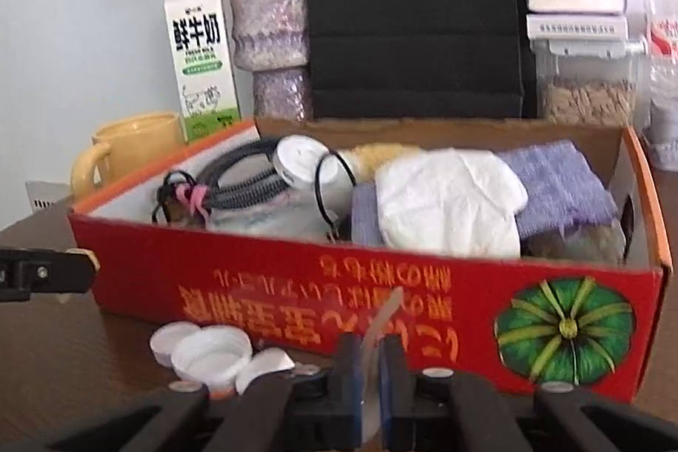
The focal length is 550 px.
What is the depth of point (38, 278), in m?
0.157
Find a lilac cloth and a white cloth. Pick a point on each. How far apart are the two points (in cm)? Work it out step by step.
Lilac cloth: pixel (566, 194), depth: about 28.2 cm
White cloth: pixel (442, 201), depth: about 29.5 cm
Gap in the image plane: about 6.6 cm
Depth gap = 29.5 - 28.2 = 1.3 cm
Straight-line distance = sqrt(gap in the image plane^2 + depth gap^2) = sqrt(6.6^2 + 1.3^2) = 6.7 cm
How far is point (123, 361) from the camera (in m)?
0.284
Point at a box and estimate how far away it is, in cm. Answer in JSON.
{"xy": [294, 295], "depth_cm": 25.9}
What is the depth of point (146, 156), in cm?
49.9
